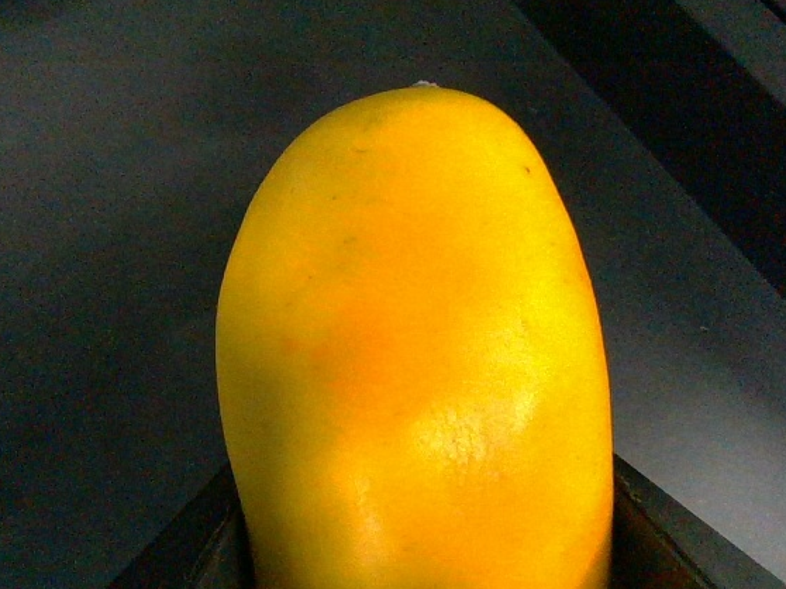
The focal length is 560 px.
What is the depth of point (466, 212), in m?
0.072
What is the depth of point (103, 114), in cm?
28.4
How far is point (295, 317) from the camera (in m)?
0.070
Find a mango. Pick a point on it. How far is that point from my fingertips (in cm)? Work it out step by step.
Where the fingertips would meet: pixel (410, 458), depth ≈ 10.0 cm
Mango: pixel (414, 395), depth ≈ 6.7 cm
Ahead = object depth − fingertip depth = 6.7 − 10.0 = -3.3 cm
Right of the fingertips ≈ -0.2 cm
Down from the fingertips ≈ -1.5 cm
Total distance = √(ahead² + right² + down²) = √((-3.3)² + (-0.2)² + (-1.5)²) = 3.6 cm
